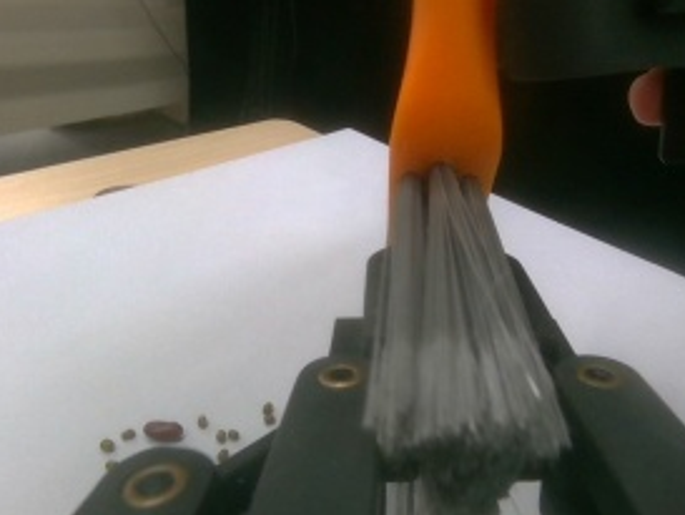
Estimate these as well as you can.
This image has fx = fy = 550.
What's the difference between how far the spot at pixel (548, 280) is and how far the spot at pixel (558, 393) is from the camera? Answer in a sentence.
The additional distance from the camera to the spot at pixel (548, 280), beyond the spot at pixel (558, 393), is 32.3 cm.

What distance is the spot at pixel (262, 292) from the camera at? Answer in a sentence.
The estimated depth of the spot at pixel (262, 292) from the camera is 34.2 cm.

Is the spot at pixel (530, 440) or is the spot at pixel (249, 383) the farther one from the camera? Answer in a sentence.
Checking the spot at pixel (530, 440) against the spot at pixel (249, 383), the farther from the camera turns out to be the spot at pixel (249, 383).

